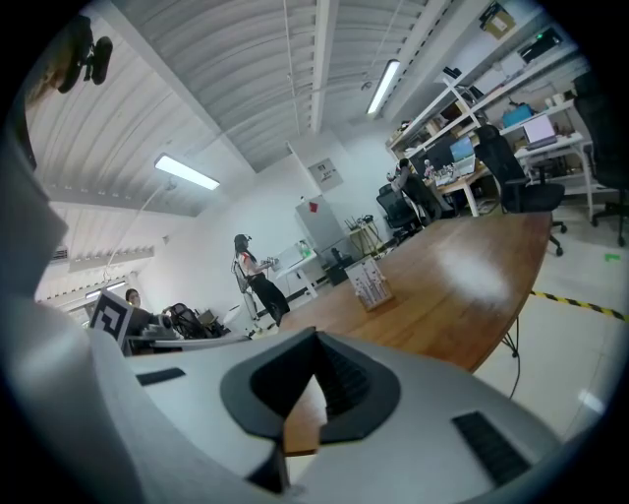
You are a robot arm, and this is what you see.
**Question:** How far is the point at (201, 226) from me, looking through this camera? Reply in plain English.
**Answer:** Estimated at 2.84 m.

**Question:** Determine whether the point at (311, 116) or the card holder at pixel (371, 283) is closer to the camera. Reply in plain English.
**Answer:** The card holder at pixel (371, 283) is nearer.

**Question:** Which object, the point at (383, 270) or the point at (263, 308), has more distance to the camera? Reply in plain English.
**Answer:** Farther: the point at (263, 308)

